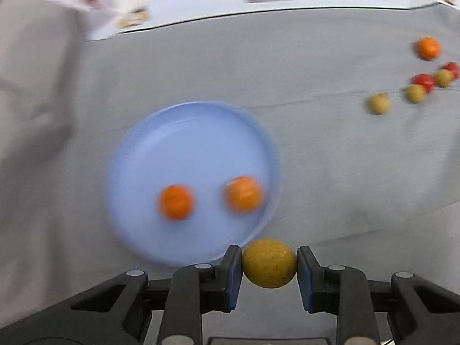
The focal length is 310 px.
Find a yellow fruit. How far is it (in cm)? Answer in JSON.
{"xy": [269, 263], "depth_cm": 12.8}
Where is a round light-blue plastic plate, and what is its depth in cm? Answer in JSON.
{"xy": [195, 145], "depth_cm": 36.0}
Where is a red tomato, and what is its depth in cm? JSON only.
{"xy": [425, 80], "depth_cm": 39.0}
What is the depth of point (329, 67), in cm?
42.3
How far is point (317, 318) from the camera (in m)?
0.288
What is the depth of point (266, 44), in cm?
44.3
